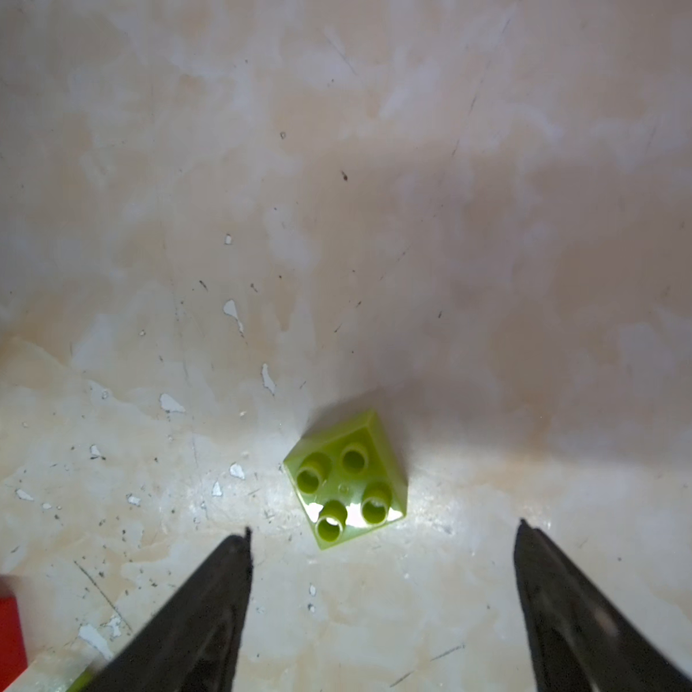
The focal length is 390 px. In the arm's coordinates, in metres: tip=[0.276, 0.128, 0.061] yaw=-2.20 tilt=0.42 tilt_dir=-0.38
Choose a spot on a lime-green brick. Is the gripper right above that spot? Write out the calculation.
Lime-green brick: at (343, 467)
Where the gripper would land: (394, 495)
Error right in the image ~ -0.016 m
Error up in the image ~ 0.010 m
Image right, in the arm's axes = (cos(yaw), sin(yaw)) = (cos(-2.20), sin(-2.20)) = (-0.589, -0.808)
Image up, in the arm's axes = (-sin(yaw), cos(yaw)) = (0.808, -0.589)
Move = error right * image right + error up * image up = -0.016 * (-0.589, -0.808) + 0.010 * (0.808, -0.589) = (0.018, 0.007) m
Goal = tip + move = (0.276, 0.128) + (0.018, 0.007) = (0.294, 0.135) m
Length of the move = sqrt(0.018**2 + 0.007**2) = 0.019 m
Lined up (within 0.02 m)? 0.019 < 0.02, so yes
